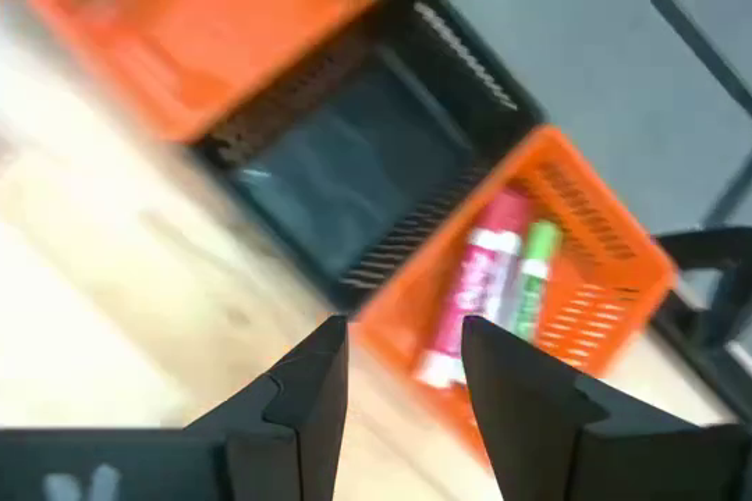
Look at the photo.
Question: Could you work out how far sideways the hand must move to line up with the pink marker located at column 495, row 241 (inches)?
Answer: About 2.5 inches right, I think.

Question: What's the approach distance from the fingertips to the orange bin located at column 613, row 277 (inches)?
Answer: Approx. 6.2 inches.

Question: Determine if the end effector, advanced 5 inches along its pointing direction, would still be short of the green marker located at column 545, row 235. (Y/N)
Answer: Y

Question: Which way is the green marker located at column 545, row 235, left or right of the gripper jaws?
Answer: Right, no doubt.

Question: What left-right shift would put the TCP in line with the orange bin located at column 613, row 277 (inches)?
Answer: From here, 5.6 inches right.

Question: How far is the pink marker located at column 495, row 241 in front of your fingers, counting only the direction they point (inches)?
Answer: Roughly 5.8 inches.

